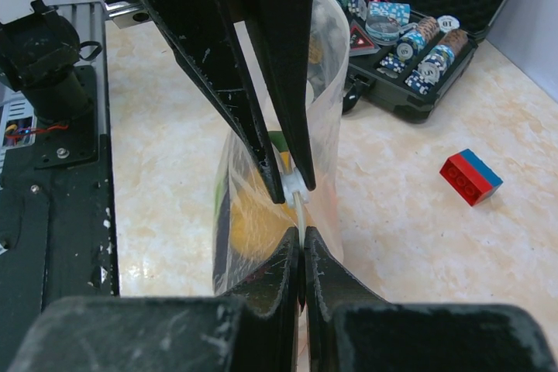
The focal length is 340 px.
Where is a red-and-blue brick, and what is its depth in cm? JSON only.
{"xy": [471, 177], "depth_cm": 42.0}
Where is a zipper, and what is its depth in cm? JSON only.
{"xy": [297, 204], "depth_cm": 13.2}
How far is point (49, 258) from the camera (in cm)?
34.7
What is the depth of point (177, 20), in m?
0.084
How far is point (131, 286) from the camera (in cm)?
34.2
